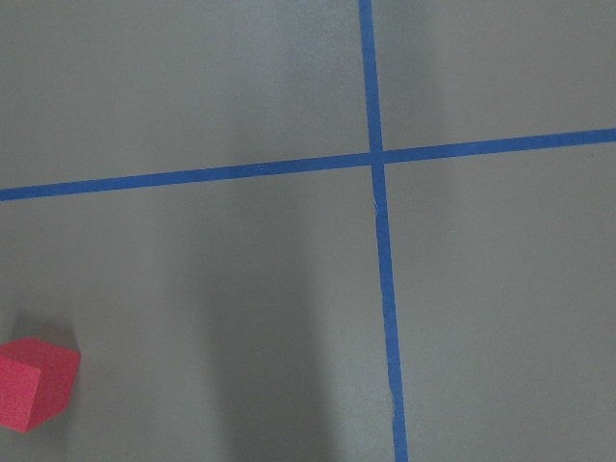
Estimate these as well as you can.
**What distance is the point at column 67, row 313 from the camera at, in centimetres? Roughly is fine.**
The point at column 67, row 313 sits about 38 cm away.

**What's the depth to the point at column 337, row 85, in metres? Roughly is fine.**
Its depth is about 0.36 m.

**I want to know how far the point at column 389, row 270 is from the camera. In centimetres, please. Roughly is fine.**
That's 35 cm.

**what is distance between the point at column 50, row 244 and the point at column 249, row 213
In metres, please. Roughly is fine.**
Roughly 0.17 m.

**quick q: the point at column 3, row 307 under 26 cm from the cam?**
no

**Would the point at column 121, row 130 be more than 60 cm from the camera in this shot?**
no

